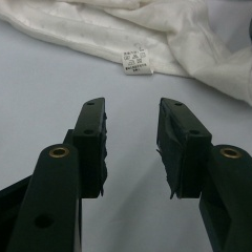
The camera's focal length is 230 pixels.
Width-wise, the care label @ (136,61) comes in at 21 millimeters.
